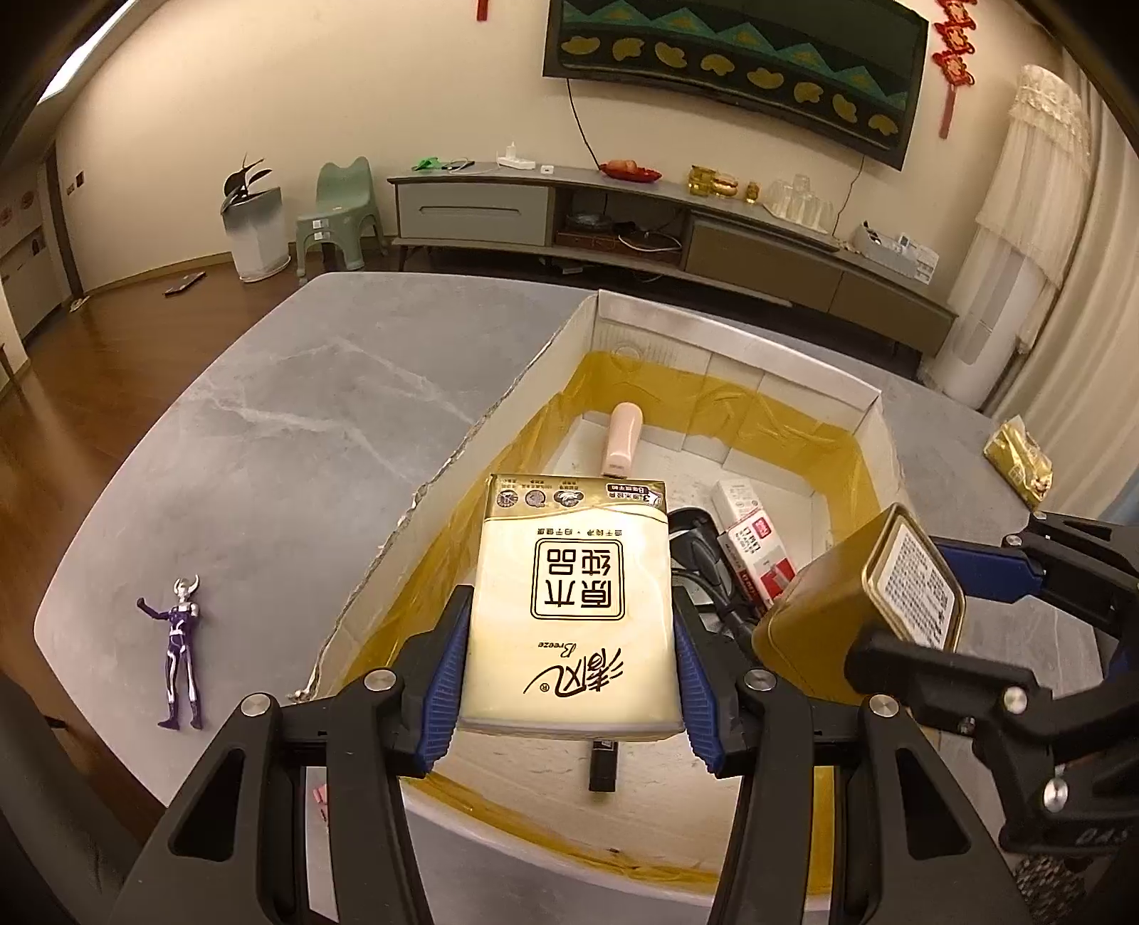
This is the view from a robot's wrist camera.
Question: Looking at the picture, what's the actual width of the gold packet @ <571, 653>?
a) 2 inches b) 6 inches c) 3 inches d) 4 inches
Answer: a)

Question: what depth is the gold packet @ <571, 653> at
a) 7 inches b) 4 inches c) 14 inches d) 28 inches
Answer: b)

